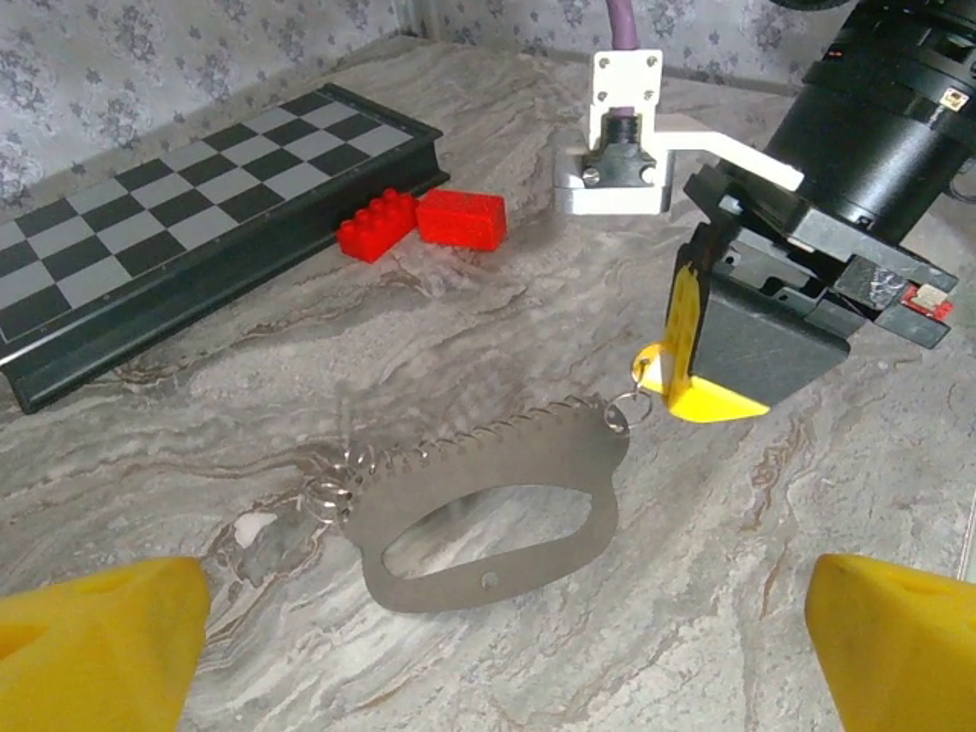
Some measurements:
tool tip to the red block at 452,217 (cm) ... 37
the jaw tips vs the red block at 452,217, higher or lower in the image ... lower
